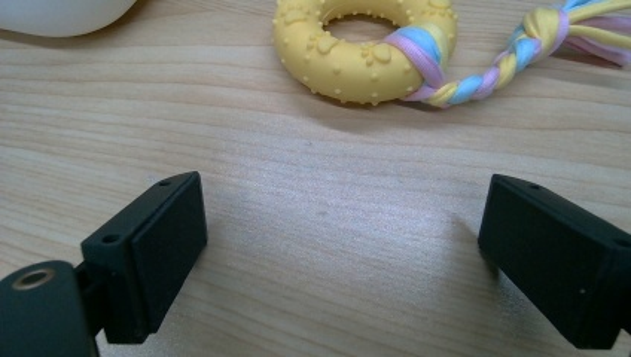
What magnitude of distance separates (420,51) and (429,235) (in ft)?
0.190

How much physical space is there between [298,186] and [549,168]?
8.6cm

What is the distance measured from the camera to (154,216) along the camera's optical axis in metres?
0.068

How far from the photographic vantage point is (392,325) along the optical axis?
0.290ft

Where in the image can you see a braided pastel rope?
(514, 57)

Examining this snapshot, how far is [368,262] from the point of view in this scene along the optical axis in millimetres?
96

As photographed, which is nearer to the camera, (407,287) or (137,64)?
(407,287)

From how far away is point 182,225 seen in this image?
7.7 cm

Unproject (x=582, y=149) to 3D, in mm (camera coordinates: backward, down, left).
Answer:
(-113, -10, -95)

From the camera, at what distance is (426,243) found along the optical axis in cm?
9.8

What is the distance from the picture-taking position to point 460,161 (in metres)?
0.111

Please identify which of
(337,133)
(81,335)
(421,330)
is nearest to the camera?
(81,335)

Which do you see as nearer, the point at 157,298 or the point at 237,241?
the point at 157,298

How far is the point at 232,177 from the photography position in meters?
0.109

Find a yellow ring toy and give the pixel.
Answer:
(362, 45)

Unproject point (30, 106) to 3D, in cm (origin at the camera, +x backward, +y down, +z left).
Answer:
(-12.3, -2.8, 10.9)

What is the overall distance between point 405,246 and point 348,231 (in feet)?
0.058

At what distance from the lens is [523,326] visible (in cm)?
8.8

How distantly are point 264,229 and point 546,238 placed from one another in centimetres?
7.3
